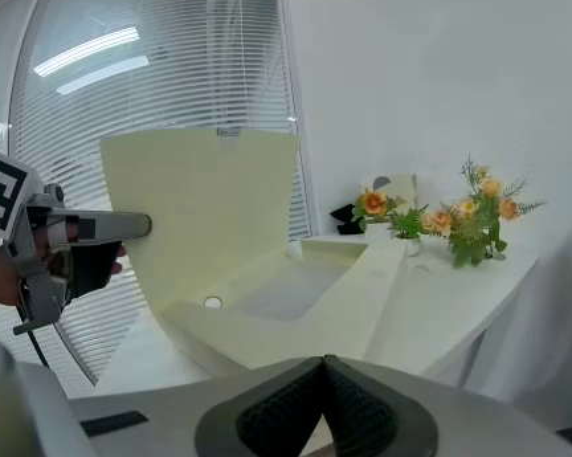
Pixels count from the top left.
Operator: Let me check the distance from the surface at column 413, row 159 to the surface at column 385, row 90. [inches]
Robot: About 10.3in, straight-line.
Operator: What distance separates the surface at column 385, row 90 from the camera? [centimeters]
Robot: 56.1cm or so.
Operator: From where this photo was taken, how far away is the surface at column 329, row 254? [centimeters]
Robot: Close to 39.0cm.
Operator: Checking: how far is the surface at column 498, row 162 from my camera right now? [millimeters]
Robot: Looks like 296mm.
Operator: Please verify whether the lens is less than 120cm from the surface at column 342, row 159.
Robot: Yes
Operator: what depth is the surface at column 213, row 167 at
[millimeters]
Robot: Looks like 263mm.
